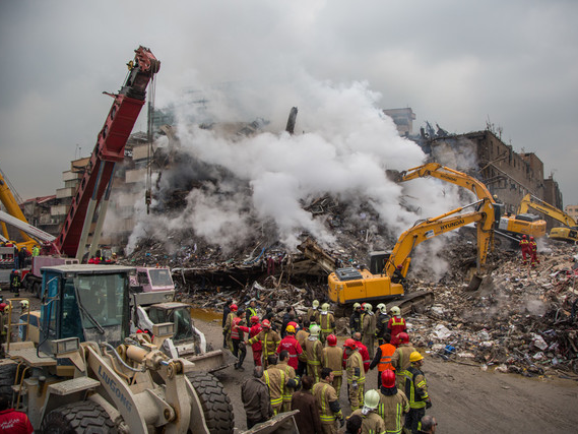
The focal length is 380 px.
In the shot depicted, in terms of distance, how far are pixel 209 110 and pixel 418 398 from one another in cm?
2694

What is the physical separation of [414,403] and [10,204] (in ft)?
82.5

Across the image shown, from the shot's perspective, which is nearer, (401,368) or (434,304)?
(401,368)

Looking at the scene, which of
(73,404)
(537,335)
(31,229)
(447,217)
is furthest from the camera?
(31,229)

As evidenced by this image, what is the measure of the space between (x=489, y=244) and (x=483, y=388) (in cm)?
634

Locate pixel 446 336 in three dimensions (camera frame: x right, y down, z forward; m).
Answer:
(4.02, 3.06, 9.52)

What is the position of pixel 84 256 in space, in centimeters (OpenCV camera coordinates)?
(-951, 185, 1802)

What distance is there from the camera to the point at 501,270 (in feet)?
46.1

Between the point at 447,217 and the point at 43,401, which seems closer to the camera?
the point at 43,401

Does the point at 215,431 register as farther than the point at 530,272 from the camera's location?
No

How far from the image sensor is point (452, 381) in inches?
284

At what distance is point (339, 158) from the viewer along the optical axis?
73.7 feet

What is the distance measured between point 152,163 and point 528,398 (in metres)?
29.6

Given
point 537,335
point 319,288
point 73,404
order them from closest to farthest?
point 73,404 < point 537,335 < point 319,288

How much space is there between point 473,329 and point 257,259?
971cm

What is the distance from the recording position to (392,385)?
4.03 meters

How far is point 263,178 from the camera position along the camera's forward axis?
21081 millimetres

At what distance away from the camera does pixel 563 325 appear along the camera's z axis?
8188 mm

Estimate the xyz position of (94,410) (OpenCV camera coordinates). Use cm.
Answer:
(-191, 191, 381)

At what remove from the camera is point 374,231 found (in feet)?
62.3

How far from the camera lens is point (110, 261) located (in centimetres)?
1745

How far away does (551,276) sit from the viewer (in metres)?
11.6

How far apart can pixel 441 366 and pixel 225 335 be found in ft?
15.8
